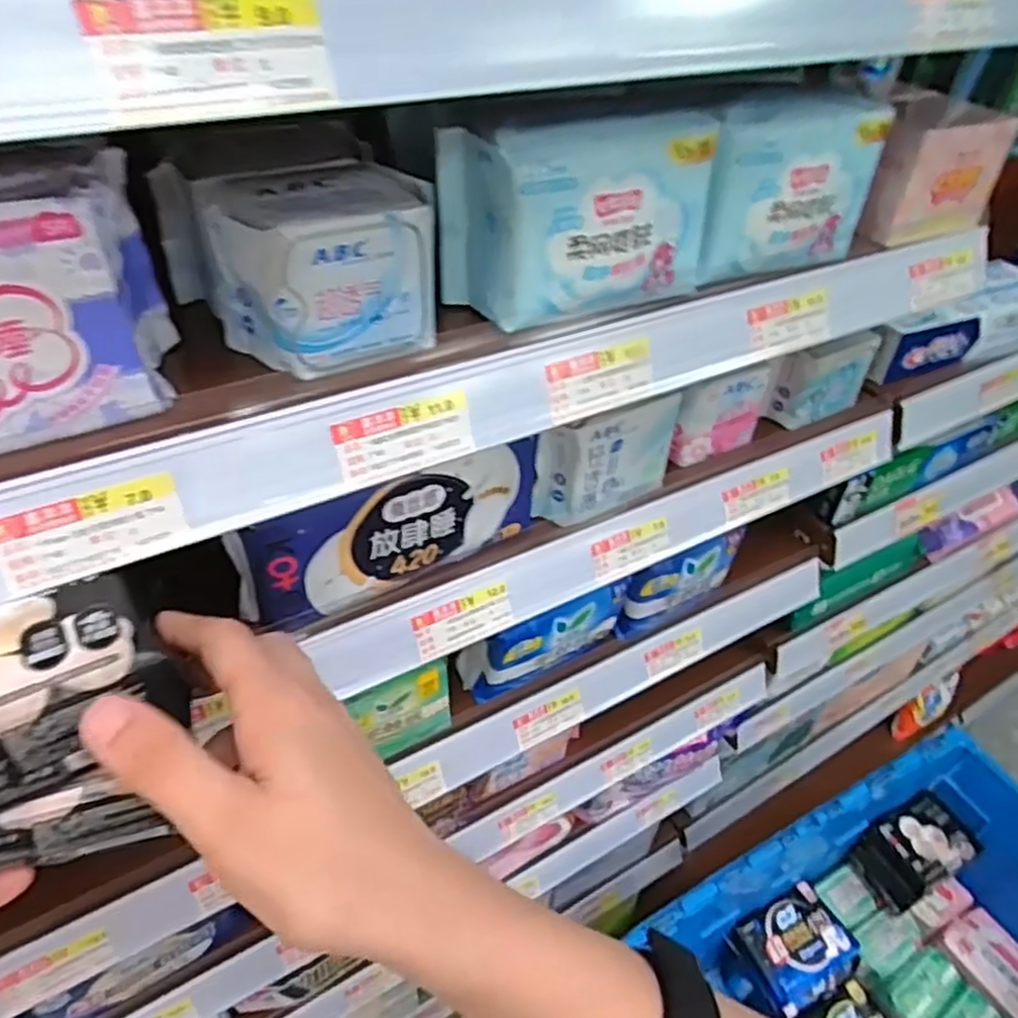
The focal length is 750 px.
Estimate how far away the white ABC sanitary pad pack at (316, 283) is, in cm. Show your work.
Edges: (208, 271), (435, 271)
Actual size ≈ 9.9 cm
Apparent size = 435 - 208 = 227 px
Depth = focal length * actual size / apparent size = 750 * 9.9 / 227 = 32.7 cm
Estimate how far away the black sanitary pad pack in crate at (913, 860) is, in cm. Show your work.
Edges: (865, 884), (958, 817)
Actual size ≈ 15.7 cm
Apparent size = sqrt((958 - 865)^2 + (884 - 817)^2) = 115 px
Depth = focal length * actual size / apparent size = 750 * 15.7 / 115 = 102.4 cm
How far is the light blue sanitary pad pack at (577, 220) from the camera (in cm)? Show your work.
Edges: (438, 220), (705, 220)
Actual size ≈ 12.7 cm
Apparent size = 705 - 438 = 267 px
Depth = focal length * actual size / apparent size = 750 * 12.7 / 267 = 35.7 cm
